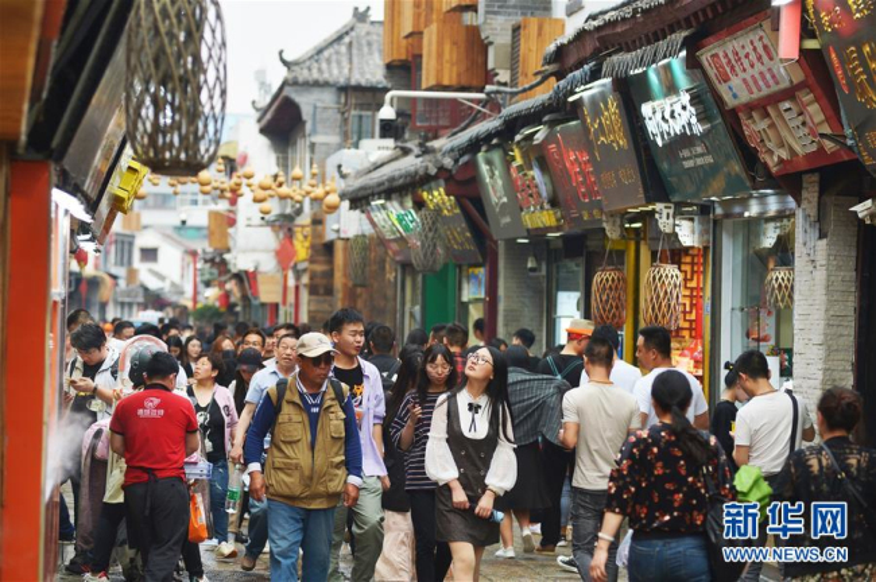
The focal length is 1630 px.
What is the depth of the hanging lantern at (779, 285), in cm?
1438.3
